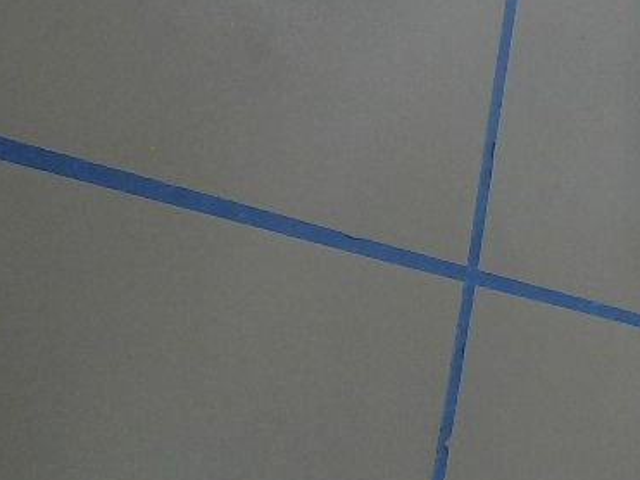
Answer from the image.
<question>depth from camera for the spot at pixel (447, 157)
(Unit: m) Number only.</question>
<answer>0.495</answer>
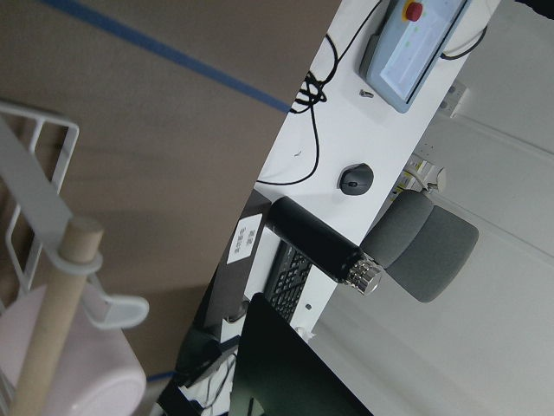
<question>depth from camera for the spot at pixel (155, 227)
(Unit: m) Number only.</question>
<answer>0.418</answer>
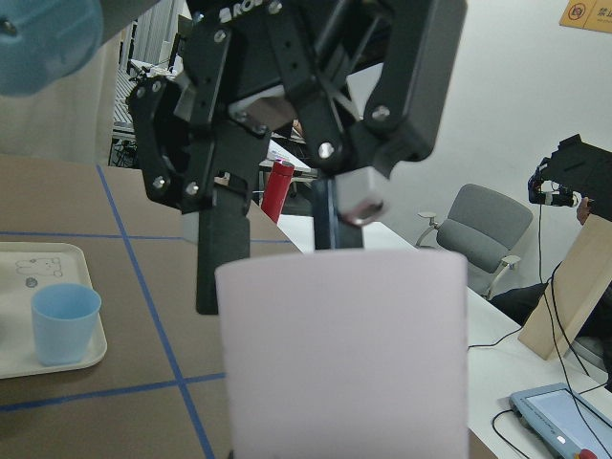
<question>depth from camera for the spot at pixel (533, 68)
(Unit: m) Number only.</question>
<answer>2.566</answer>
